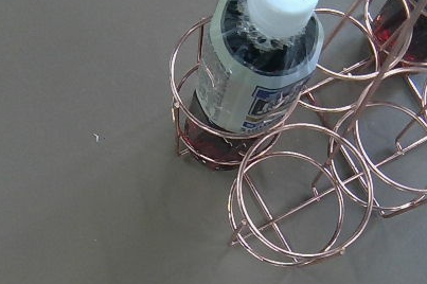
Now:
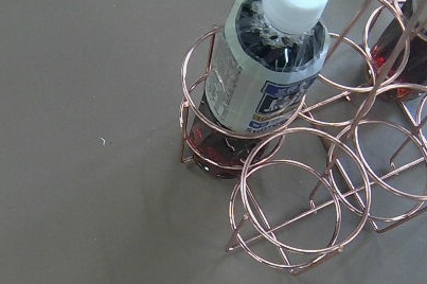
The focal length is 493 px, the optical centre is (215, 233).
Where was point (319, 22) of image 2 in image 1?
[312, 18]
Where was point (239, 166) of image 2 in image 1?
[237, 162]
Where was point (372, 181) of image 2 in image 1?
[377, 163]
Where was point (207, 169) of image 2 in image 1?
[204, 162]
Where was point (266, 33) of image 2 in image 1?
[254, 36]
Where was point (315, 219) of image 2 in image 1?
[318, 207]
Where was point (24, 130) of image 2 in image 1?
[15, 130]
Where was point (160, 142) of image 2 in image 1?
[155, 134]
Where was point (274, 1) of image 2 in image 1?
[259, 5]
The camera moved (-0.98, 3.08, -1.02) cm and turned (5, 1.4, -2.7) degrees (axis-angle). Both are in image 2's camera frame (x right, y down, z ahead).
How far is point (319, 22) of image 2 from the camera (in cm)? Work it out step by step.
Match in image 1: (312, 18)
Lens distortion: small
Without the rotation = (312, 18) rotated by (-5, -1.4, 2.7) degrees = (305, 73)
Parallax in y = 73 − 22 = 51 px
Pixels from centre = 73 − 233 = -160 px
Depth = (focal length × move down − pixels from centre × move ahead) ÷ parallax = (493 × 3.08 − (-160) × (-1.02)) ÷ 51 = (1518.44 − 163.2) ÷ 51 = 1355.24 ÷ 51 = 26.6 cm
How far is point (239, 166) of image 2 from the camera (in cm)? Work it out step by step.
Match in image 1: (237, 162)
Lens distortion: small
Without the rotation = (237, 162) rotated by (-5, -1.4, 2.7) degrees = (227, 206)
Parallax in y = 206 − 166 = 40 px
Pixels from centre = 206 − 233 = -27 px
Depth = (focal length × move down − pixels from centre × move ahead) ÷ parallax = (493 × 3.08 − (-27) × (-1.02)) ÷ 40 = (1518.44 − 27.54) ÷ 40 = 1490.9 ÷ 40 = 37.3 cm
